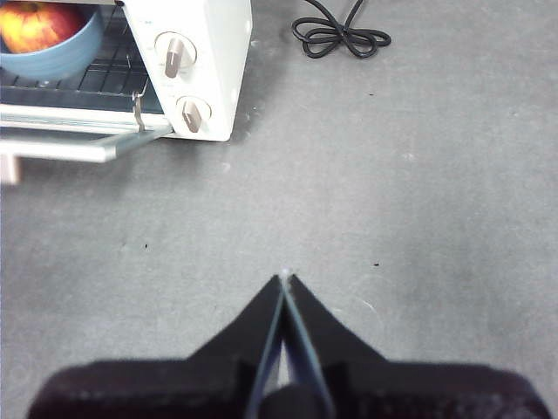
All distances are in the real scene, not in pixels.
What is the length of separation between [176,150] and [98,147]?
0.146m

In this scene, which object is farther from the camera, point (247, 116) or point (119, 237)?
point (247, 116)

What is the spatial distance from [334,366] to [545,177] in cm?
50.0

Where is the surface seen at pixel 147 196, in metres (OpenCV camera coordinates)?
(-0.159, -0.013, 0.453)

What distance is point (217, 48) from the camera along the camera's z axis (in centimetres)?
36.1

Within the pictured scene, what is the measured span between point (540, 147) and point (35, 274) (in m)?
0.596

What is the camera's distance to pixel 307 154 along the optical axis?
484mm

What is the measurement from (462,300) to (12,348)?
17.25 inches

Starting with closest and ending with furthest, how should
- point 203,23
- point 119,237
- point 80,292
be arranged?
point 203,23
point 80,292
point 119,237

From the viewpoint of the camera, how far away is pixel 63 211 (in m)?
0.443

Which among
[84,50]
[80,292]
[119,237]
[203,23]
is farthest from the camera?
[119,237]

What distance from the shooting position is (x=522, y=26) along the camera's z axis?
597mm

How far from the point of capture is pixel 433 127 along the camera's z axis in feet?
1.648

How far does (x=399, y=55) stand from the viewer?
568mm

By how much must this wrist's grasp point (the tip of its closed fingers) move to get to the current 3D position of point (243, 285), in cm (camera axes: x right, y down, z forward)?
(-4.3, 5.3, 27.0)

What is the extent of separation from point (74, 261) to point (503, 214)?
1.538 ft

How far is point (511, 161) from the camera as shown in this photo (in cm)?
47.7

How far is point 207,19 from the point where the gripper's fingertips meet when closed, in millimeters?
272

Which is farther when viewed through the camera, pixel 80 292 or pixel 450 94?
pixel 450 94

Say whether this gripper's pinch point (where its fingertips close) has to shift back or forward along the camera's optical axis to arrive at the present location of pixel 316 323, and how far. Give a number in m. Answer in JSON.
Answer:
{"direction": "back", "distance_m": 0.040}

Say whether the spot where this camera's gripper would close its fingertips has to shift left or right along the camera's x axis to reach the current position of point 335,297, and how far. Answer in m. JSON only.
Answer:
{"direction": "right", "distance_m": 0.050}

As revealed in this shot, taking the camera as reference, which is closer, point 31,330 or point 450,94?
point 31,330

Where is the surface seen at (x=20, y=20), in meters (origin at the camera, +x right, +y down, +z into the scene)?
(-0.237, -0.168, 0.350)

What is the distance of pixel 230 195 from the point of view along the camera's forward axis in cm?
45.5

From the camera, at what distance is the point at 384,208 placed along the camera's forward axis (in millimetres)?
447

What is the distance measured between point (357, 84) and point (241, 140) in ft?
0.600

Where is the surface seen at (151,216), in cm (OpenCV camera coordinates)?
(-15.1, 0.9, 44.1)
